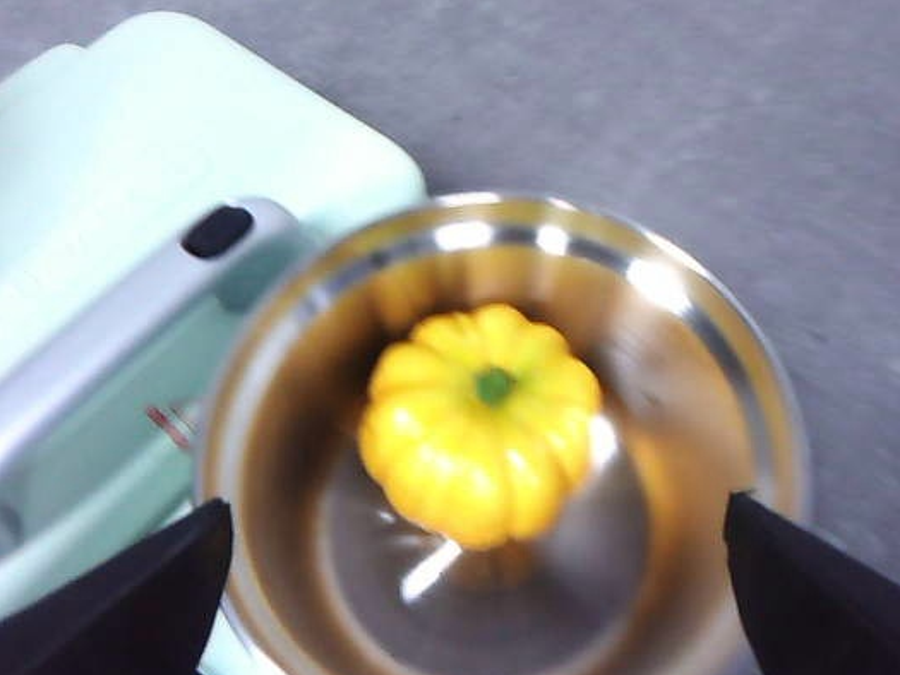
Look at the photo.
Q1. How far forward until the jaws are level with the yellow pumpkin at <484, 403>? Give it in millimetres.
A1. 113 millimetres.

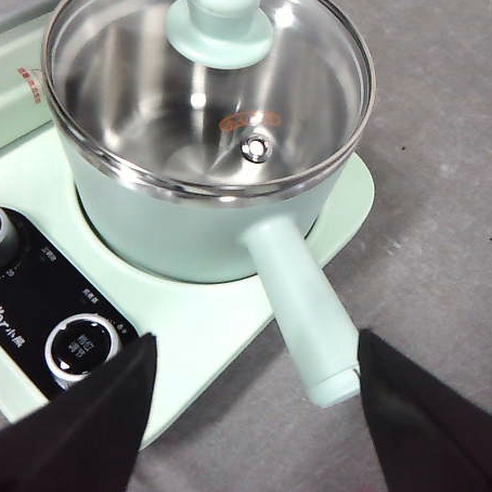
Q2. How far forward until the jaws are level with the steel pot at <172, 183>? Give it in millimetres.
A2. 88 millimetres.

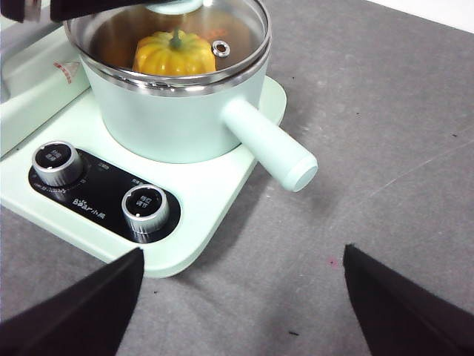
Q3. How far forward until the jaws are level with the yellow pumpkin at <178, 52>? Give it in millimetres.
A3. 229 millimetres.

